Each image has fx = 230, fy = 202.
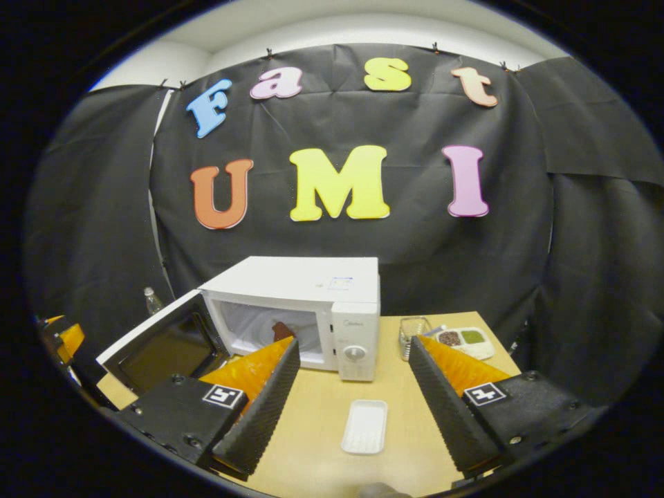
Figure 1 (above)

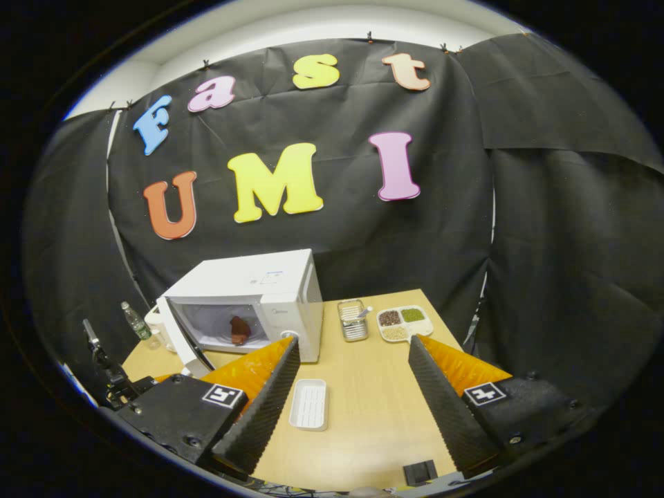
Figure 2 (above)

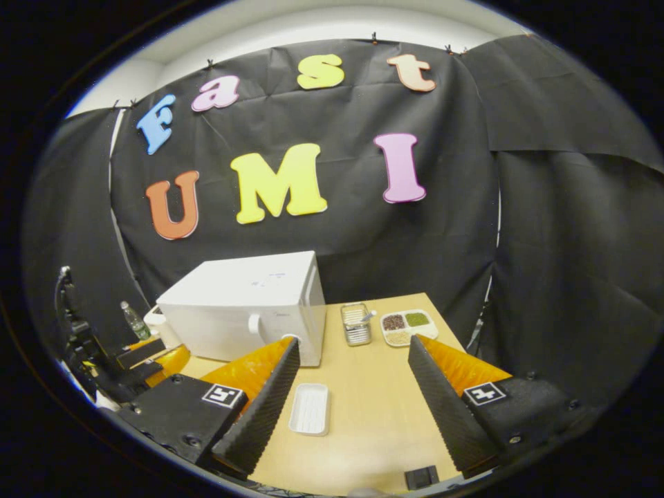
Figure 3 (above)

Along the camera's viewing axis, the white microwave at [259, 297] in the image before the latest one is forty-seven centimetres out.
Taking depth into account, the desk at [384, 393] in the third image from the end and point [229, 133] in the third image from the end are one hundred sixteen centimetres apart.
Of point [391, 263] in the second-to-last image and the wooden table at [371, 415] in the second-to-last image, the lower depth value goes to the wooden table at [371, 415] in the second-to-last image.
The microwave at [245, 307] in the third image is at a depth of forty-four centimetres.
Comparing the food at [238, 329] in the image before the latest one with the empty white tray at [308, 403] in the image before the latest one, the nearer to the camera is the empty white tray.
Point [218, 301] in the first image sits forty-nine centimetres from the camera.
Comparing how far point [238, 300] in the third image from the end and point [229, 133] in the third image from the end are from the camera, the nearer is point [238, 300] in the third image from the end.
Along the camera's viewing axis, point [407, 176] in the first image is seventy-four centimetres out.
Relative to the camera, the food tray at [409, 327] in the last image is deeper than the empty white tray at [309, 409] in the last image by twenty-five centimetres.
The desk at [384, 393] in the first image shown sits thirty-nine centimetres from the camera.
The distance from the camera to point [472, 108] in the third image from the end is fifty-nine centimetres.
